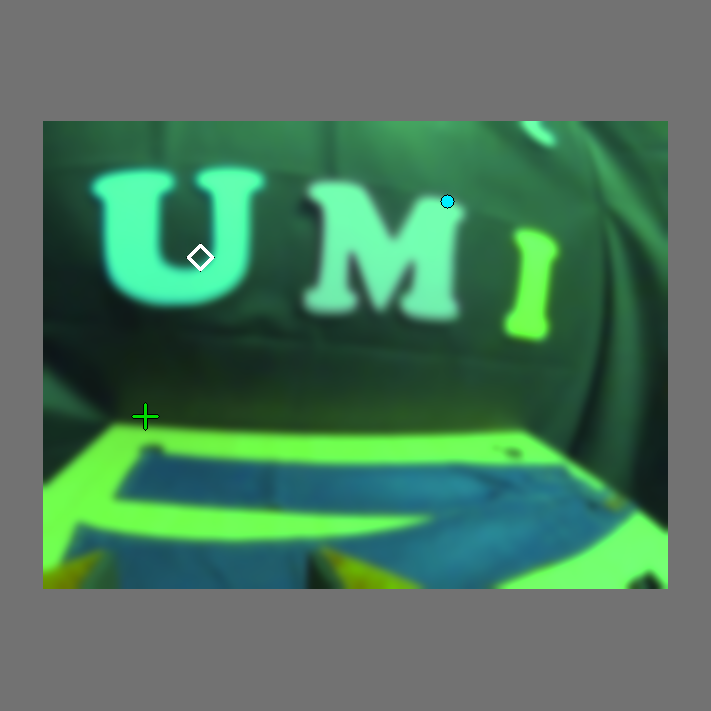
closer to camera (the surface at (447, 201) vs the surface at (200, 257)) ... The surface at (200, 257).
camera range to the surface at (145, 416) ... 29.4 inches.
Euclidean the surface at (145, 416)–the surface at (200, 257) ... 16.5 inches.
